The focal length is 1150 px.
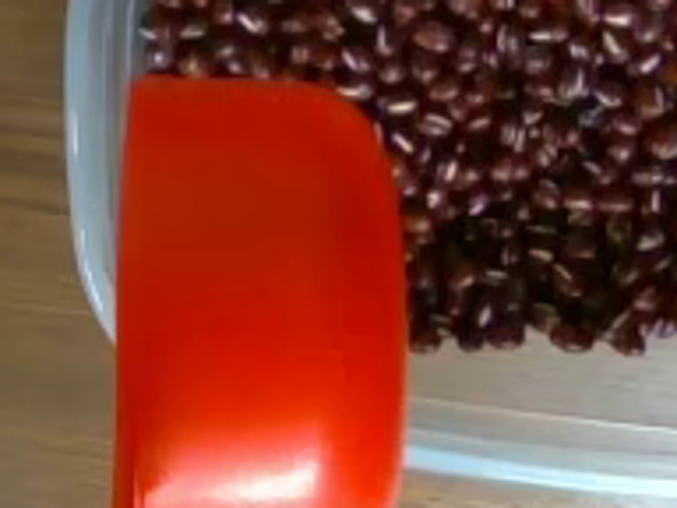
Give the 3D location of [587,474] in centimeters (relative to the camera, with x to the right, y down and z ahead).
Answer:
(4.3, 4.0, 21.9)

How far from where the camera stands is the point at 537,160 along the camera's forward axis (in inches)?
9.28

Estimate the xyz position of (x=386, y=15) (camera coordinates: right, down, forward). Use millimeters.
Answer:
(8, -44, 214)

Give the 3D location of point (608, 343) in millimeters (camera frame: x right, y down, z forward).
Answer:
(57, 19, 262)

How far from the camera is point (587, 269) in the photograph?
23.9 cm

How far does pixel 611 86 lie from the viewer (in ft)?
0.753

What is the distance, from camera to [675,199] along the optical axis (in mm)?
238

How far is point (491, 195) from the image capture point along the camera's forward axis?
9.27 inches

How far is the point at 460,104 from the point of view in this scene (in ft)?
0.746

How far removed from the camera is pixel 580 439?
8.78 inches

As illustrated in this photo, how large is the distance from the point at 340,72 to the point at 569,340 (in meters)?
0.070

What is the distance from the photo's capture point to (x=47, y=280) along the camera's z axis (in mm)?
299

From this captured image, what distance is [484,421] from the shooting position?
225 millimetres
